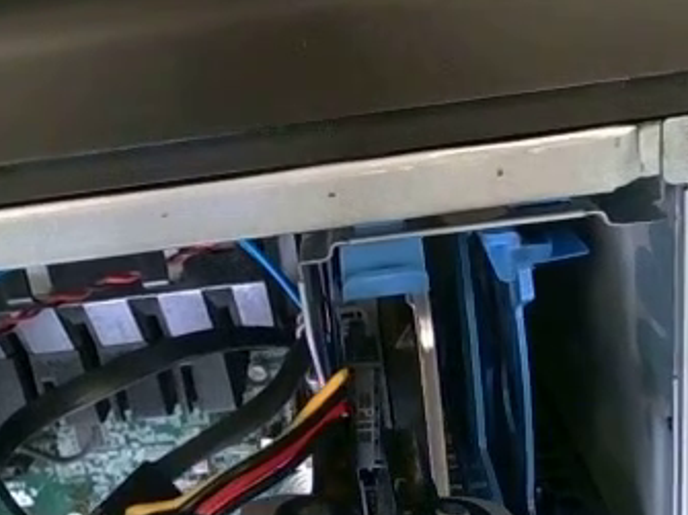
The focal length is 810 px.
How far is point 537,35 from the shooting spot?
0.409 feet

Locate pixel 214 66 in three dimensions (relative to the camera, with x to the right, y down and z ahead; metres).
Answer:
(-0.020, -0.030, 0.125)

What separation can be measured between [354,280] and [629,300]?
75 mm

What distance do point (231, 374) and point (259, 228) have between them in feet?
0.34

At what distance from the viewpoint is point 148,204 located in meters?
0.13

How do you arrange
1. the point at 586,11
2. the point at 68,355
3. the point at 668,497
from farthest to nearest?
the point at 68,355 > the point at 668,497 > the point at 586,11

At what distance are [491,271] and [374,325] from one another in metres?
0.04

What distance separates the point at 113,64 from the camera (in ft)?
0.41

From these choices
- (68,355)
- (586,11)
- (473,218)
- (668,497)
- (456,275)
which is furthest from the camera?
(68,355)

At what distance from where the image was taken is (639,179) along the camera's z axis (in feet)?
0.48

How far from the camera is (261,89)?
0.415ft

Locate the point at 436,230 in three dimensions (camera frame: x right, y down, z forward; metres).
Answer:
(0.017, -0.005, 0.151)

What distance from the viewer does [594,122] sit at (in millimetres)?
131

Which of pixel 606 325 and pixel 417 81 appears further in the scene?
pixel 606 325

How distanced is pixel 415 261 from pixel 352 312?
1.8cm

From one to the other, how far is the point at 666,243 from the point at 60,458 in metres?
0.25

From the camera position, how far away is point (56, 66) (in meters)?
0.12

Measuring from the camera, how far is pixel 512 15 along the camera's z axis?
124 millimetres

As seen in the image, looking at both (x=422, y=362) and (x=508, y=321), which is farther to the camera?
(x=508, y=321)

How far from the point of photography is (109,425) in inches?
12.68

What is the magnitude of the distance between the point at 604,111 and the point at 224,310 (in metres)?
0.12

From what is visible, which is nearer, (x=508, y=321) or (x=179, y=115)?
(x=179, y=115)

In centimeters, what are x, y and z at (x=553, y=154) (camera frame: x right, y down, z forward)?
(3.4, -1.7, 13.2)
